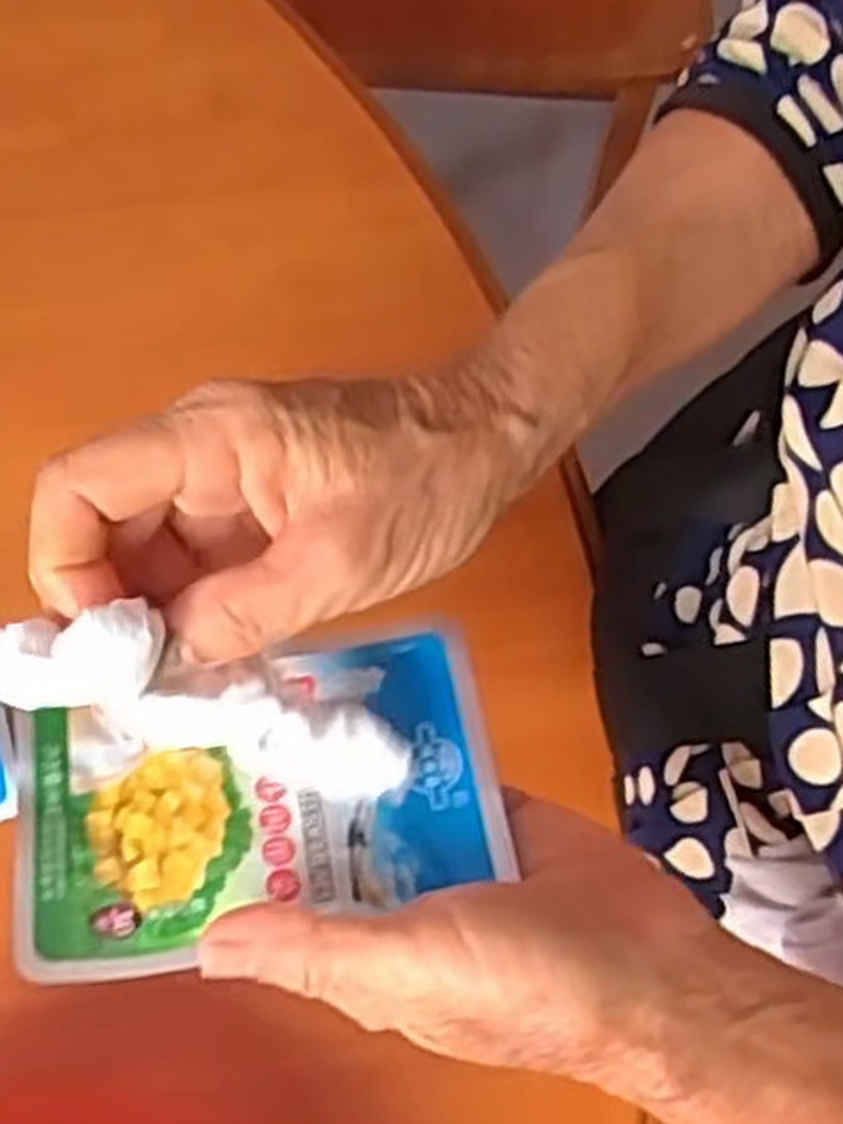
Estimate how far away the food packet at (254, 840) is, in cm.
33.1
